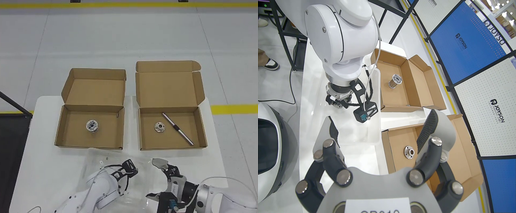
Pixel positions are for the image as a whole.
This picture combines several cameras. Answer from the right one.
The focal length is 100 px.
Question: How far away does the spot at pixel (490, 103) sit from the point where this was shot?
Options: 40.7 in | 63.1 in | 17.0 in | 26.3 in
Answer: 63.1 in

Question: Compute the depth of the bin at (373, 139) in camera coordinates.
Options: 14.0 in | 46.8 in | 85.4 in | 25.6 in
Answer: 14.0 in

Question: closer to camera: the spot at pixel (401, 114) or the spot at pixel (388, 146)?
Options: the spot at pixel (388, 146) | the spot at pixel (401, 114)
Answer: the spot at pixel (388, 146)

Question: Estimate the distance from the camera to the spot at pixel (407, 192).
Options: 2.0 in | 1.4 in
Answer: 2.0 in

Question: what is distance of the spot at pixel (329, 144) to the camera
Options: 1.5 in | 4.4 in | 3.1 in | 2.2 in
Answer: 3.1 in

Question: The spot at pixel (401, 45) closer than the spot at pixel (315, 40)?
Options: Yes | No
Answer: No

